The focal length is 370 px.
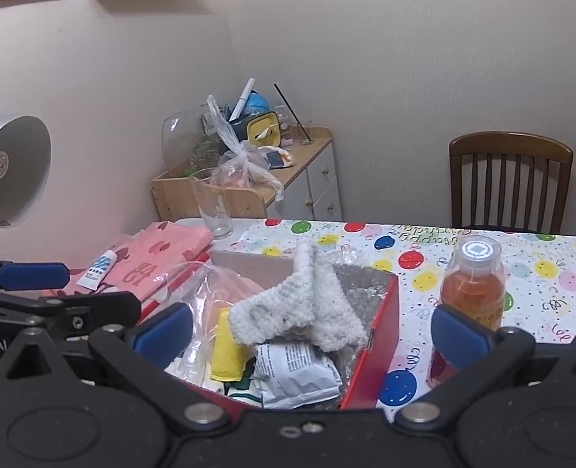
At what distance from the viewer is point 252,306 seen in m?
0.366

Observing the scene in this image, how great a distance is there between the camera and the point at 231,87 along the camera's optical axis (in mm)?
1304

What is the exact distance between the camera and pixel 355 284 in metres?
0.431

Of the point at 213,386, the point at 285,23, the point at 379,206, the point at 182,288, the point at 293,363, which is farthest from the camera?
the point at 379,206

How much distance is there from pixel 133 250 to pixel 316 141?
0.761 m

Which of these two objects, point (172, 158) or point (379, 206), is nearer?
point (172, 158)

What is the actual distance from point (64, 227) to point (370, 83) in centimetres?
105.3

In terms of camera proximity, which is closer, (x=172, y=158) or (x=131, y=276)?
(x=131, y=276)

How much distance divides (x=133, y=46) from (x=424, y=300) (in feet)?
3.102

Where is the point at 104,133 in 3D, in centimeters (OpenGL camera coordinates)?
(-46.2, 24.5, -81.3)

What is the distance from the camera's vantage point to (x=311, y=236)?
741 mm

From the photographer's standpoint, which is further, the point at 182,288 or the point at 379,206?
the point at 379,206

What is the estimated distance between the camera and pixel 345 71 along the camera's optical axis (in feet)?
3.937

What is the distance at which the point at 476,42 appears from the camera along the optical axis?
974 mm

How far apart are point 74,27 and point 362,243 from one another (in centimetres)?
83.2

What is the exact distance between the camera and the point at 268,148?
1.070m

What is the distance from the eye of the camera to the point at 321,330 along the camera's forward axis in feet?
1.094

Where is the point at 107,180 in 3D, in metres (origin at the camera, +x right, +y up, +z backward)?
(-0.454, 0.129, -0.837)

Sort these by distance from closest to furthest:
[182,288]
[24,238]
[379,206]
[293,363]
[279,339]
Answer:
1. [293,363]
2. [279,339]
3. [182,288]
4. [24,238]
5. [379,206]

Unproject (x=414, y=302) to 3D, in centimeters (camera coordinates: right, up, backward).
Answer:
(18.4, -10.2, -51.4)

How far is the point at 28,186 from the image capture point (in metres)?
0.396

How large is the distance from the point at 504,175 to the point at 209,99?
1.022 meters

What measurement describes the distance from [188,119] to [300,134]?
464 mm
